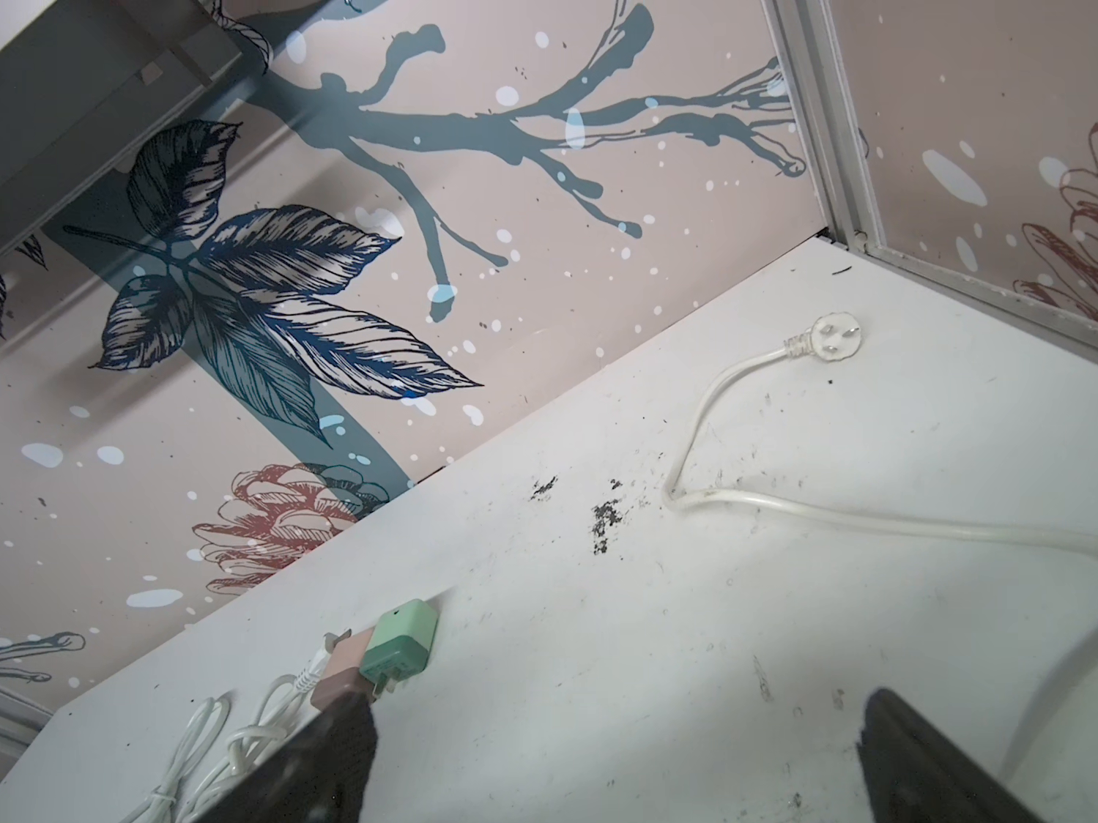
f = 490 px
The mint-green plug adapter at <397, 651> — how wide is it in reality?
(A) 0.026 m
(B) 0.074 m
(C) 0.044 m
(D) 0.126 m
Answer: C
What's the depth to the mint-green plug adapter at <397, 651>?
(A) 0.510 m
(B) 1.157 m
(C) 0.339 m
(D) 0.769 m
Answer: C
